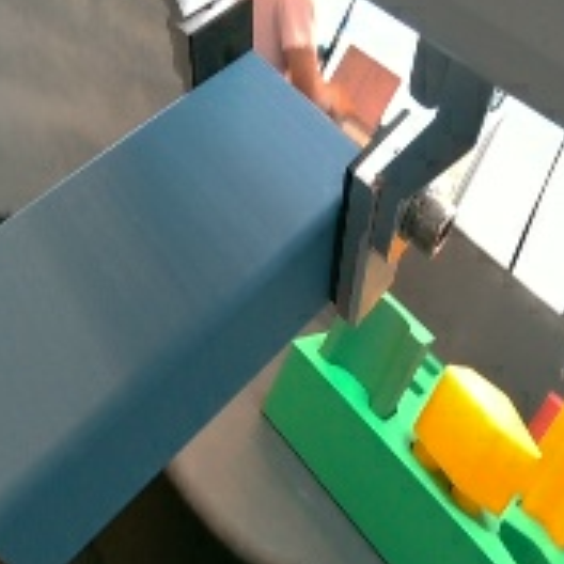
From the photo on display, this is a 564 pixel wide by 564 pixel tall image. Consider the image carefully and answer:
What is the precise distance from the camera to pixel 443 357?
21.96 inches

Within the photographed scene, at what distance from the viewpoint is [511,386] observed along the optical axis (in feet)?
1.728

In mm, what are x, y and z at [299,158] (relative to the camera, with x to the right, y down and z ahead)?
(4, -21, 118)

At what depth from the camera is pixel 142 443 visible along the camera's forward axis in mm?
99

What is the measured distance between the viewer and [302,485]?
33.6 cm

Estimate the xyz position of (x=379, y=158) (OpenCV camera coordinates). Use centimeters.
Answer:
(2.1, -2.0, 11.0)

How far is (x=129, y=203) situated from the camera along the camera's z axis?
0.108 m

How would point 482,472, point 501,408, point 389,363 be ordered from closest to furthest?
point 482,472
point 501,408
point 389,363

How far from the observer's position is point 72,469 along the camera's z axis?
0.086 m

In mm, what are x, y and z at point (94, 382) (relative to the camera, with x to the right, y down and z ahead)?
(-34, 14, 89)

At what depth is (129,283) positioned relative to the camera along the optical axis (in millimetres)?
99

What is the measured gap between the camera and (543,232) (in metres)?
2.389

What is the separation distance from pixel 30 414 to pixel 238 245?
4.7 cm

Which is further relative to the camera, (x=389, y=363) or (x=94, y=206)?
(x=389, y=363)

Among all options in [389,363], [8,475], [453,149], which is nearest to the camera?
[8,475]

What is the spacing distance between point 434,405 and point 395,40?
242.9cm

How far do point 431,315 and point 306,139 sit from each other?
0.481m

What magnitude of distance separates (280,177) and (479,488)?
25.5 centimetres

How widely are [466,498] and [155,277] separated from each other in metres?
0.284

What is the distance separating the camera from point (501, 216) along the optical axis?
7.475 feet

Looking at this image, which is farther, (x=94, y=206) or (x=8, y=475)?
(x=94, y=206)

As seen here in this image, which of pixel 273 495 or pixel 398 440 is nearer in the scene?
pixel 273 495

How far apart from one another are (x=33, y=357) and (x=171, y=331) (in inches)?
1.01
